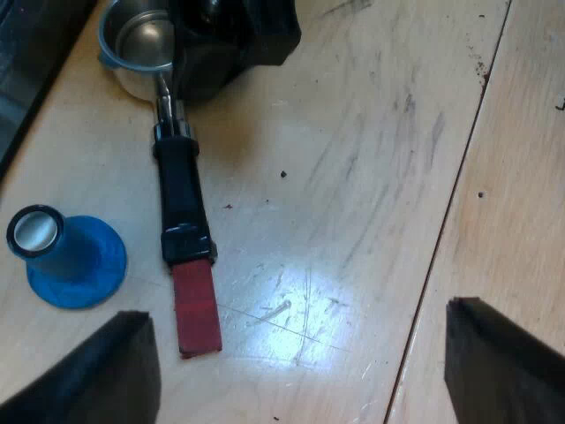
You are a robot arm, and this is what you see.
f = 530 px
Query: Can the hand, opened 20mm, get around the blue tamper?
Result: no
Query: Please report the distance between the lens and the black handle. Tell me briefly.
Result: 287mm, roughly.
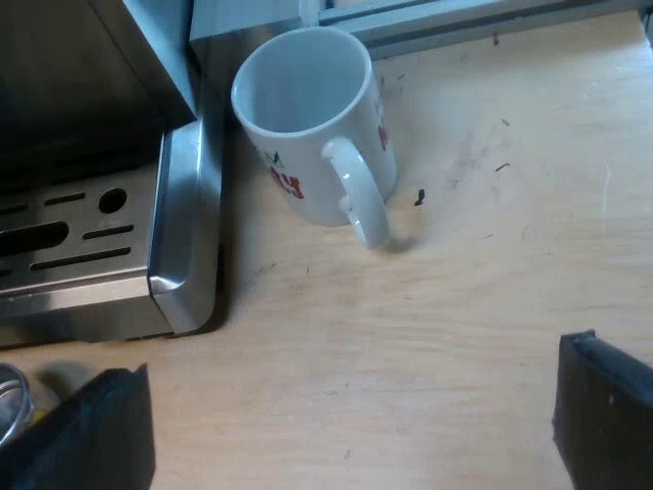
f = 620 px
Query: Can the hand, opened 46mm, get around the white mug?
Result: no
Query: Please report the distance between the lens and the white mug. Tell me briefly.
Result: 409mm, roughly.
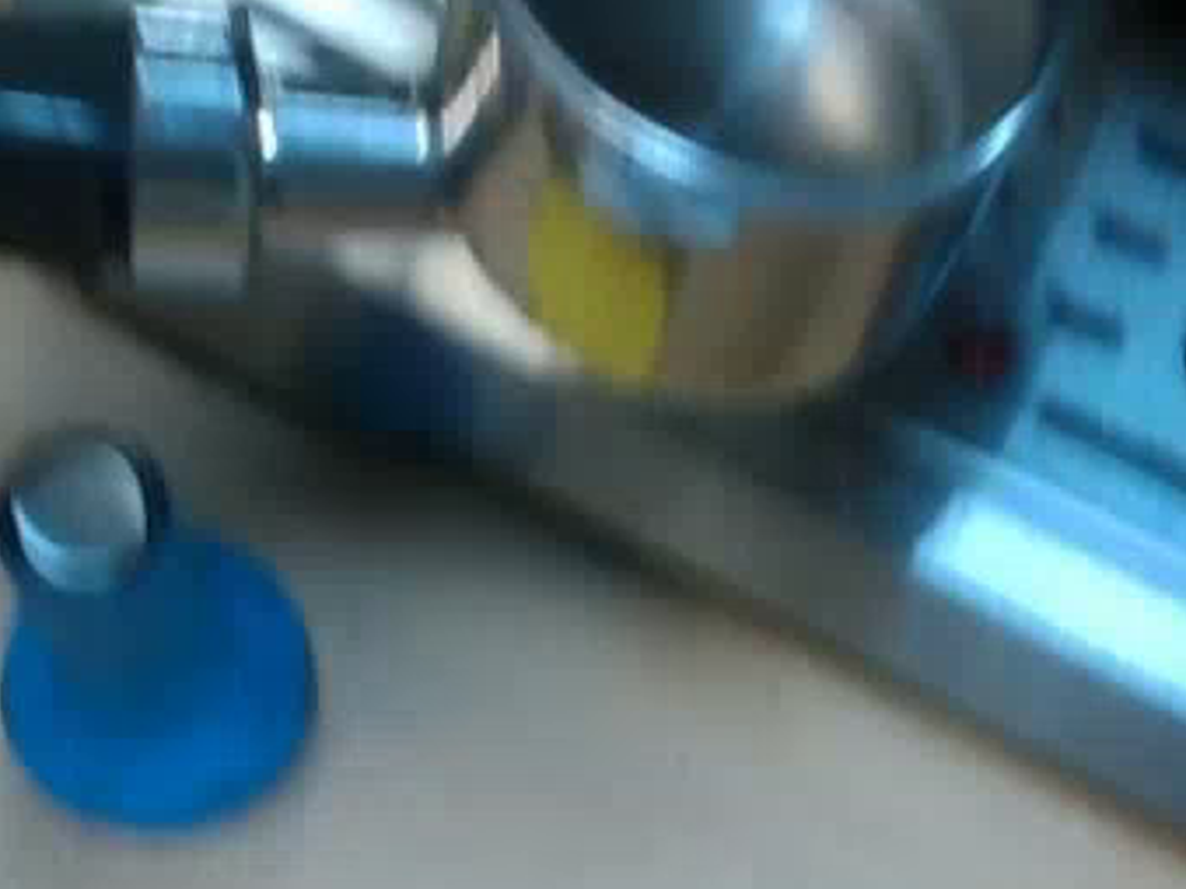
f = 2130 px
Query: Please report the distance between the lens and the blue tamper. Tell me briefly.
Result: 314mm, roughly.
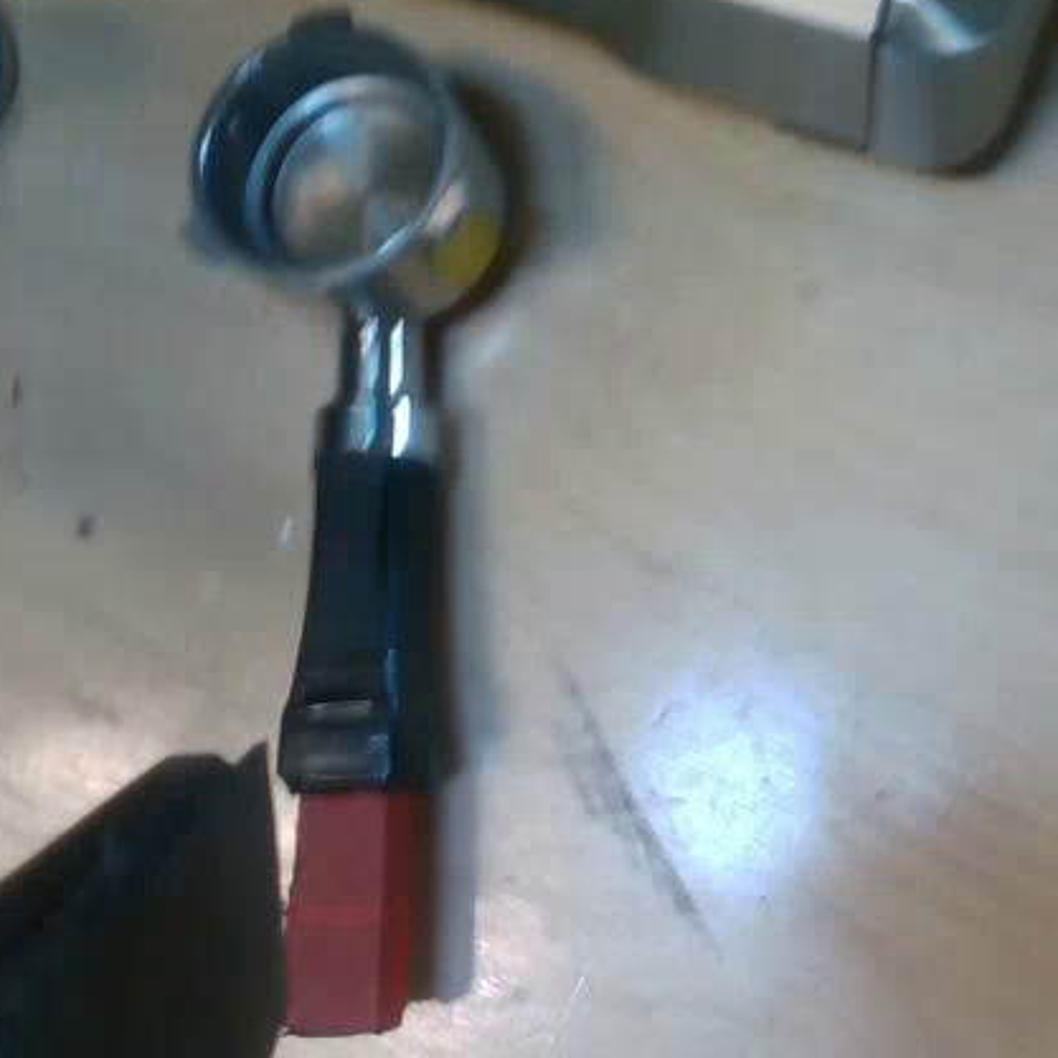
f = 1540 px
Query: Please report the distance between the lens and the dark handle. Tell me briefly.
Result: 320mm, roughly.
